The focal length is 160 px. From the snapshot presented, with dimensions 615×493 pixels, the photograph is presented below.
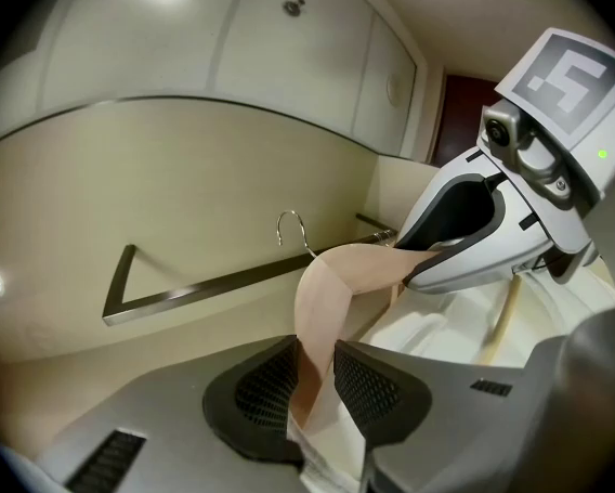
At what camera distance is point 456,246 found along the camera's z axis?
0.082 metres

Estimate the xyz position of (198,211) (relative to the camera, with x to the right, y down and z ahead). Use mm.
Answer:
(-246, -80, 333)

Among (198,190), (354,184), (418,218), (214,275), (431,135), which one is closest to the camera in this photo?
(418,218)

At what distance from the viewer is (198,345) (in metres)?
0.367

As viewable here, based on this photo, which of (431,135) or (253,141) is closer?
(253,141)

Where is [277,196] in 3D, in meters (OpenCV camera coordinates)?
(-0.083, -0.138, 0.441)

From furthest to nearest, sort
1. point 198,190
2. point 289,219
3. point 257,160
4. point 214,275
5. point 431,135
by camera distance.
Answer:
point 431,135, point 289,219, point 214,275, point 257,160, point 198,190

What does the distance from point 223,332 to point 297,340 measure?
0.443 metres

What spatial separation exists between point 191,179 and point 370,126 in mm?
861

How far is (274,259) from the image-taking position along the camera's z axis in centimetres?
53.6

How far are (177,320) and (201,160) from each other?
44.1 centimetres

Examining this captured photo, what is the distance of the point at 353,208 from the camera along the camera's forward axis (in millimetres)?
679

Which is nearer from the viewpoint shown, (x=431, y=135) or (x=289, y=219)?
(x=289, y=219)

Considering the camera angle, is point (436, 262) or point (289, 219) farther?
point (289, 219)

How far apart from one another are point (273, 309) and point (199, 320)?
0.794ft

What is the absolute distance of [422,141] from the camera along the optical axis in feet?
2.886

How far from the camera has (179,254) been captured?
1.115 ft

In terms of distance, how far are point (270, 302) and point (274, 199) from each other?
351 mm

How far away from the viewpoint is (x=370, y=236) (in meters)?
0.475

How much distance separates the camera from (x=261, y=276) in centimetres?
26.7

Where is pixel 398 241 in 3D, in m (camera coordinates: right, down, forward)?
(0.079, -0.005, 0.130)

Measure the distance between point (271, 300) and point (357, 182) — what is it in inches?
22.21

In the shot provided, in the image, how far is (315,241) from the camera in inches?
24.64
